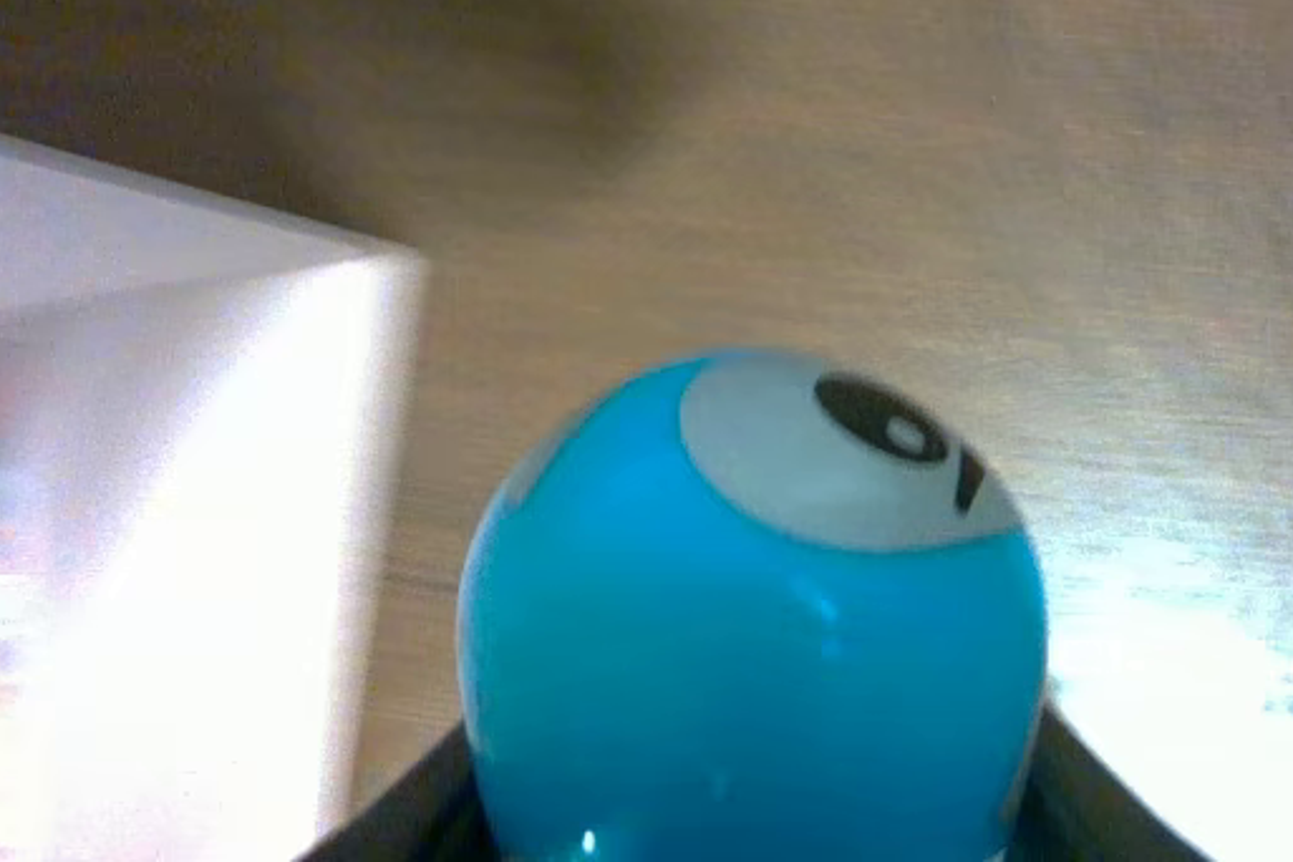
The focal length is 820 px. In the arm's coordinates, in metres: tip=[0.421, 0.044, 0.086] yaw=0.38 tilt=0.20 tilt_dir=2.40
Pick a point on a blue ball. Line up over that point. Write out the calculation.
Blue ball: pixel (754, 623)
Going straight down, the gripper lands at: (772, 457)
Gap right in the picture ~ 0.003 m
Gap up in the picture ~ 0.025 m (measured parallel to the ground, though from here the point appears below the landing spot)
Picture right, in the arm's axes = (cos(yaw), sin(yaw)) = (cos(0.38), sin(0.38)) = (0.929, 0.371)
Picture up, in the arm's axes = (-sin(yaw), cos(yaw)) = (-0.371, 0.929)
Move = gap right * picture right + gap up * picture up = 0.003 * (0.929, 0.371) + 0.025 * (-0.371, 0.929) = (-0.006, 0.024) m
New position = tip + move = (0.421, 0.044) + (-0.006, 0.024) = (0.415, 0.068) m
Distance to move = sqrt((-0.006)**2 + 0.024**2) = 0.025 m
Lined up before moving (within 0.02 m)? 0.025 >= 0.02, so no
